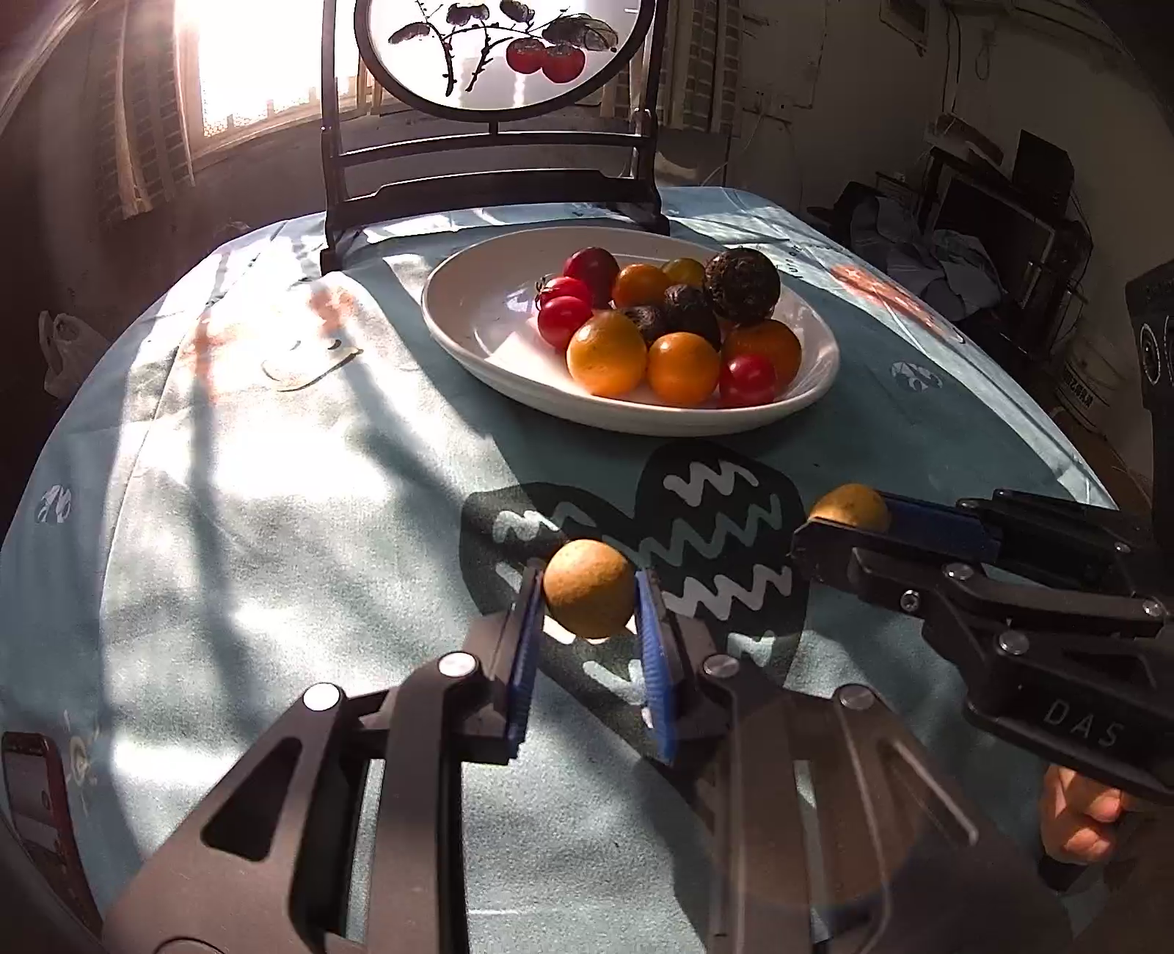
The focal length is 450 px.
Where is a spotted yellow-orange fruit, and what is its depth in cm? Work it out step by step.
Location: (588, 581)
Opposite edges: (544, 589), (635, 589)
Size in pixels = 635 - 544 = 91 px
True size ≈ 2.4 cm
Distance = focal length × true size / size in pixels = 450 × 2.4 / 91 = 11.9 cm
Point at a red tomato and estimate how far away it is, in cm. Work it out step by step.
Location: (560, 316)
Opposite edges: (544, 339), (578, 297)
Size in pixels = √((578 - 544)² + (339 - 297)²) = 54 px
True size ≈ 3.0 cm
Distance = focal length × true size / size in pixels = 450 × 3.0 / 54 = 25.0 cm
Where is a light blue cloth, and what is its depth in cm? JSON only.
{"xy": [230, 544], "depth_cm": 14.9}
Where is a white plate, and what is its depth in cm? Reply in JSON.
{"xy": [478, 296], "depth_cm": 27.9}
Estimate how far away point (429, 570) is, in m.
0.158
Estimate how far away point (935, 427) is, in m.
0.234
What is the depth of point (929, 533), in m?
0.107
